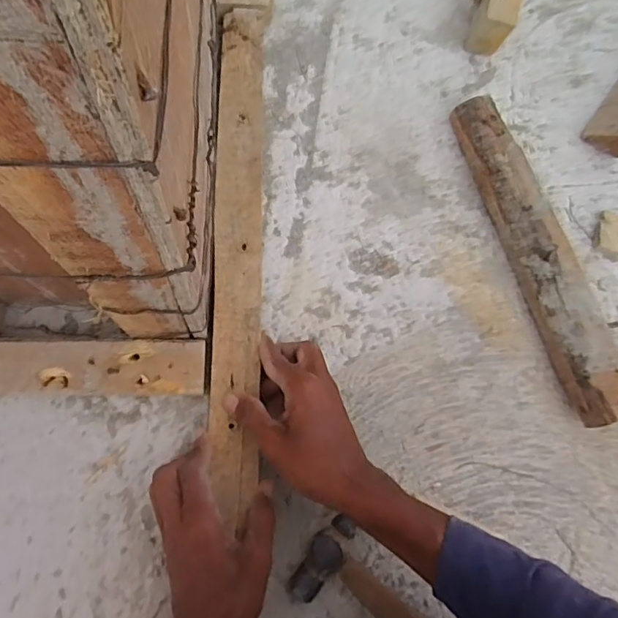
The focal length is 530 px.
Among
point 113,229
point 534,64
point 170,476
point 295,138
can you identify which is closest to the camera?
point 113,229

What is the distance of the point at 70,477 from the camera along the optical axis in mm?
494

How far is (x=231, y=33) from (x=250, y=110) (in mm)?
105

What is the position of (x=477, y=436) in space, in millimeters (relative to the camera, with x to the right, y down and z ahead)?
(164, 123, 561)

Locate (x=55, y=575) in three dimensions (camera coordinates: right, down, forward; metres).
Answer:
(-0.227, 0.234, 0.476)

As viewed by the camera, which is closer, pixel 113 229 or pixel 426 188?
pixel 113 229

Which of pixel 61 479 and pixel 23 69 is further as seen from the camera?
pixel 61 479

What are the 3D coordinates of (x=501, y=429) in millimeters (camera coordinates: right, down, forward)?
(189, 117, 567)

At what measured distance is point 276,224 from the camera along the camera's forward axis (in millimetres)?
582

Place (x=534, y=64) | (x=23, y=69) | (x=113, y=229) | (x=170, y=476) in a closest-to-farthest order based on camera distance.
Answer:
(x=23, y=69)
(x=113, y=229)
(x=170, y=476)
(x=534, y=64)

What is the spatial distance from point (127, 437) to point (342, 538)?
8.61 inches

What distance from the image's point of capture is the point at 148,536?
1.616 feet

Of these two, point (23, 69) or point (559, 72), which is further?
point (559, 72)

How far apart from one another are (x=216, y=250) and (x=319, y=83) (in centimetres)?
26.3

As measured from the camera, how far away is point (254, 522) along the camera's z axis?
1.524ft

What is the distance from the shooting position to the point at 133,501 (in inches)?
19.64

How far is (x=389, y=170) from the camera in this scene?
0.614 metres

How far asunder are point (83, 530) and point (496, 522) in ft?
1.275

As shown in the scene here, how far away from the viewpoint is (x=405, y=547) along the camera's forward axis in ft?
1.350

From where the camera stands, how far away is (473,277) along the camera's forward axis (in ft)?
1.963

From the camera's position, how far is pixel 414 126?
2.071 feet

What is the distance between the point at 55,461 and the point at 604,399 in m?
0.527

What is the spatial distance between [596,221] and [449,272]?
19.0 centimetres
